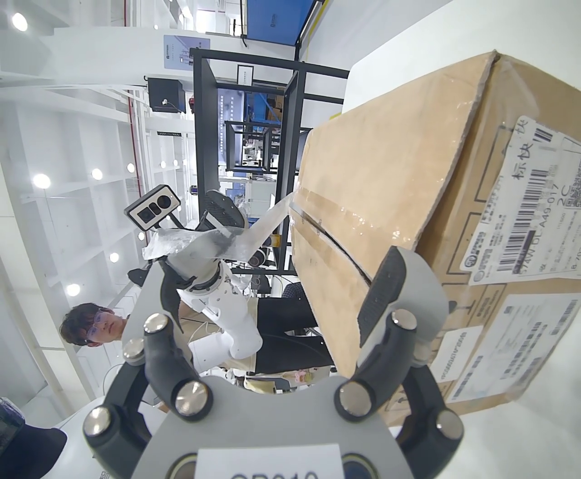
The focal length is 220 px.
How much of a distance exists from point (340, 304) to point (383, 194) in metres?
0.095

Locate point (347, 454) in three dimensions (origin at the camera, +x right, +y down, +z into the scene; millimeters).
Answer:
(15, 51, 50)

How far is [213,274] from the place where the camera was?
1.040 feet

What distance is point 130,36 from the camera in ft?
9.798

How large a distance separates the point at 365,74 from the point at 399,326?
0.614 m

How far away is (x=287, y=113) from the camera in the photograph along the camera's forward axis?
1.023 metres

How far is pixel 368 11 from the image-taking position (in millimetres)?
1624

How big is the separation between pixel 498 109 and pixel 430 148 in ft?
0.097

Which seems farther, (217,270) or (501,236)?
(217,270)

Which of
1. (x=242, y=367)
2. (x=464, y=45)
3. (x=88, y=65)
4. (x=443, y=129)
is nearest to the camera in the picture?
(x=443, y=129)

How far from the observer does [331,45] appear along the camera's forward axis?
2.369 meters

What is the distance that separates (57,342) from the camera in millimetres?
2501

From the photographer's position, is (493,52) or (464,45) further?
(464,45)

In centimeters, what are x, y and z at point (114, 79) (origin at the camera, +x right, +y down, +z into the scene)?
(-266.0, -253.7, 317.4)

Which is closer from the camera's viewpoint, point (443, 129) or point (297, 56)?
point (443, 129)

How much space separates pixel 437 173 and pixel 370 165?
0.153ft

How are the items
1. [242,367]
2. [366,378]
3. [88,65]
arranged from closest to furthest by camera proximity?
[366,378]
[242,367]
[88,65]

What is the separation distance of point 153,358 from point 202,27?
218.40 inches

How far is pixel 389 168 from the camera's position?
0.404 feet

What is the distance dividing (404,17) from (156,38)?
368.7 centimetres

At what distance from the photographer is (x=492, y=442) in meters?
0.199

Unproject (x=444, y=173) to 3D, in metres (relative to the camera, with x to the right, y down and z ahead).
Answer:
(0.075, -0.031, 0.099)

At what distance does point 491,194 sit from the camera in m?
0.099
